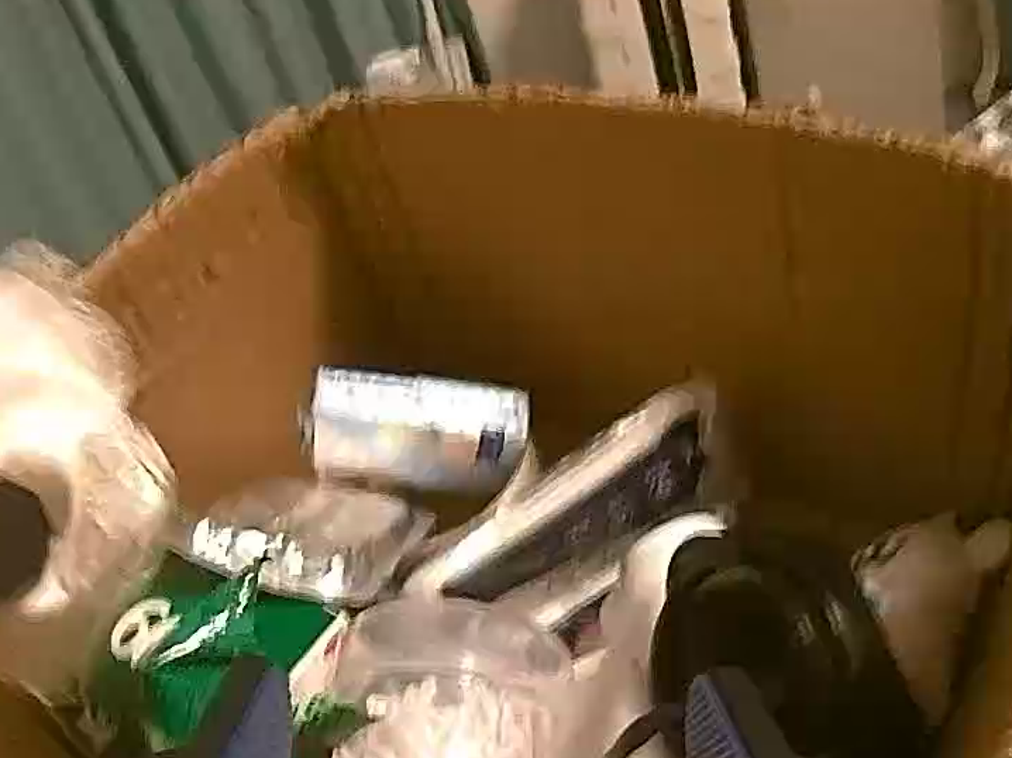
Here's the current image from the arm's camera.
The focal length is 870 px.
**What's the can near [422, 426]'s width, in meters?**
About 0.039 meters.

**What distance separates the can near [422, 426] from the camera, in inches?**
Estimated at 11.6 inches.

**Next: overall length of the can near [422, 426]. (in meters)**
close to 0.077 meters

